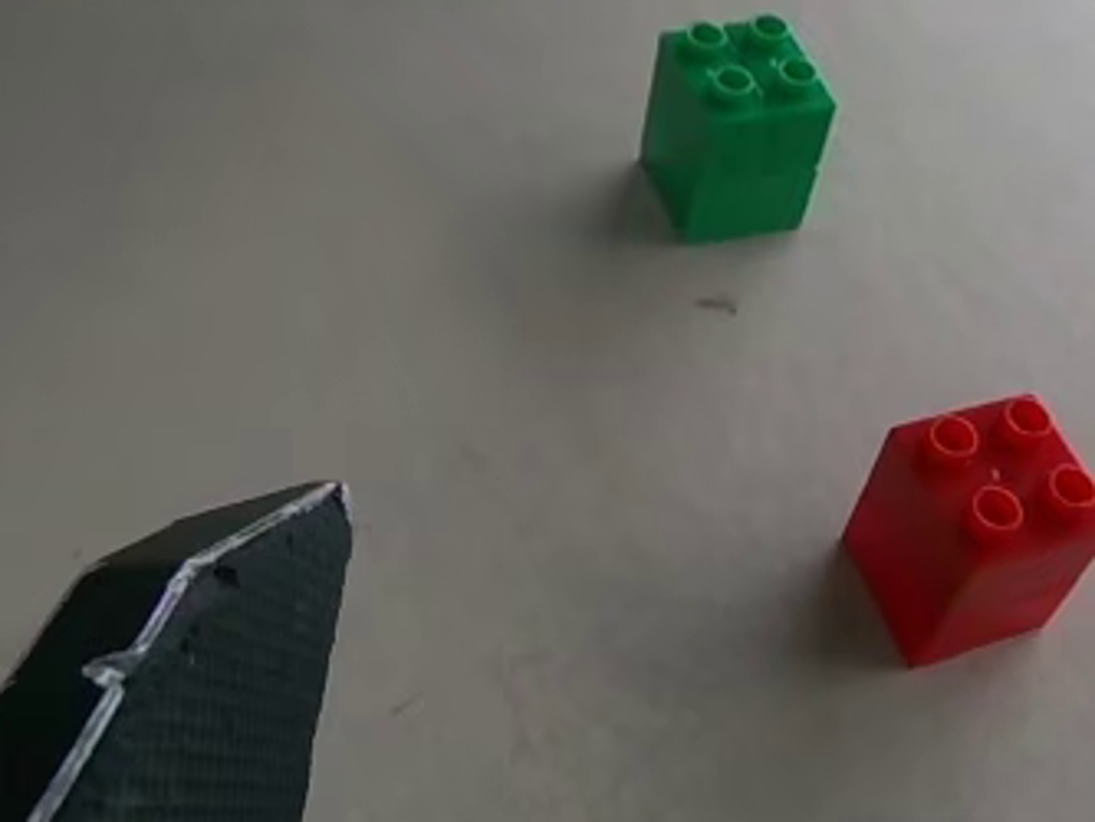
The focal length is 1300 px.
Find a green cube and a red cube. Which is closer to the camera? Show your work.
Green cube: at (738, 103), depth ≈ 26.2 cm
Red cube: at (981, 521), depth ≈ 20.1 cm
Compare the depths: 20.1 < 26.2
Closer to the camera: red cube
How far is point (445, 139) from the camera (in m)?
0.293
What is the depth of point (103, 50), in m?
0.292
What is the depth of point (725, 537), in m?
0.237
